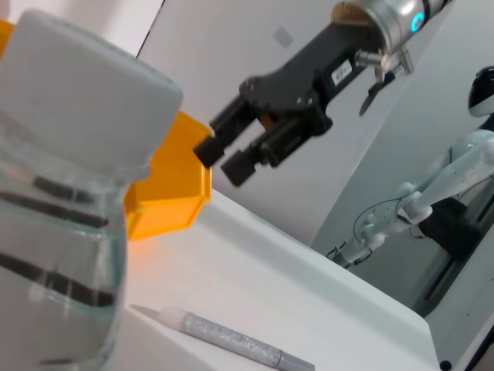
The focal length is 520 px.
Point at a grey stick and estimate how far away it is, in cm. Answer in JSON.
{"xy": [230, 339], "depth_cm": 39.3}
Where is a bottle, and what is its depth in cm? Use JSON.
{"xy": [59, 243], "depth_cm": 9.6}
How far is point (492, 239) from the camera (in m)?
1.913
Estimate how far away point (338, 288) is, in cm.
67.8
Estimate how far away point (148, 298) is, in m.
0.402
